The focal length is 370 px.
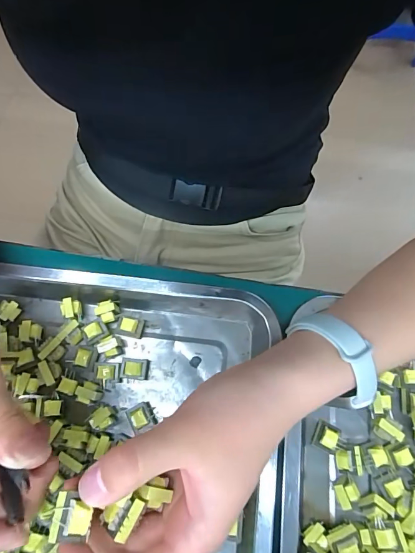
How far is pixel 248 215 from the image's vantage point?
1.352 feet

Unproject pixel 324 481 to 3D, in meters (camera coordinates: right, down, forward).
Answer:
(0.088, 0.153, 0.277)

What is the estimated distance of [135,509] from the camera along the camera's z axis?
0.183m

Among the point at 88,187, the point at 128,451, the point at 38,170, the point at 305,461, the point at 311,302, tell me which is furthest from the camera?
the point at 38,170

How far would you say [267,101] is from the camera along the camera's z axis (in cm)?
33.1

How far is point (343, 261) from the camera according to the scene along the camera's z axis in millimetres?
1237

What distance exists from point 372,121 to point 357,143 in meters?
0.078

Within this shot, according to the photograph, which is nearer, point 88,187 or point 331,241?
point 88,187

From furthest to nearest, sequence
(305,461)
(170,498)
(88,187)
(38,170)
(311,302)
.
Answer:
(38,170) → (88,187) → (311,302) → (305,461) → (170,498)

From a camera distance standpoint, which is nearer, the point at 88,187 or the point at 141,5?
the point at 141,5

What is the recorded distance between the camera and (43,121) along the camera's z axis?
82.7cm

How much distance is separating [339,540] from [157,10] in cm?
44.3

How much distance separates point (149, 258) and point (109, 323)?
138mm

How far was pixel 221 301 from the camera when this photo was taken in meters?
0.305

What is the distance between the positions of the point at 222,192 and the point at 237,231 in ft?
0.164

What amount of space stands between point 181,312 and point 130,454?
0.159 metres

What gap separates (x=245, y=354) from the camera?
30.8cm

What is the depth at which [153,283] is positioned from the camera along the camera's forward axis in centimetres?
30.8

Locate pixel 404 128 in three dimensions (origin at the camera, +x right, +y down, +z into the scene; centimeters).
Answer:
(59.4, -44.6, 111.5)

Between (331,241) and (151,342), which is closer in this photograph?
(151,342)

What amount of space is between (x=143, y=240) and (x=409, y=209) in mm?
952

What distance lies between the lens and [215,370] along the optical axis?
12.00 inches

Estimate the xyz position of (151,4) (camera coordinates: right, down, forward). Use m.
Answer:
(-0.050, -0.244, 0.332)
